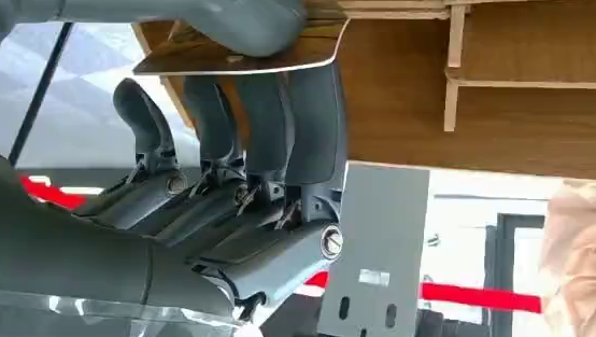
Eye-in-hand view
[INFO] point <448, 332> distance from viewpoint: 110.6 cm
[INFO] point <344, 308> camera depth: 108.3 cm
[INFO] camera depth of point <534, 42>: 13.2 cm
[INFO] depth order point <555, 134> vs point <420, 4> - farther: Point <555, 134>
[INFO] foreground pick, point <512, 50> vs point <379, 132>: Point <512, 50>
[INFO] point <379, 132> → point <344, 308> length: 98.1 cm
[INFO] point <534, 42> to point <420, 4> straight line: 3.9 cm
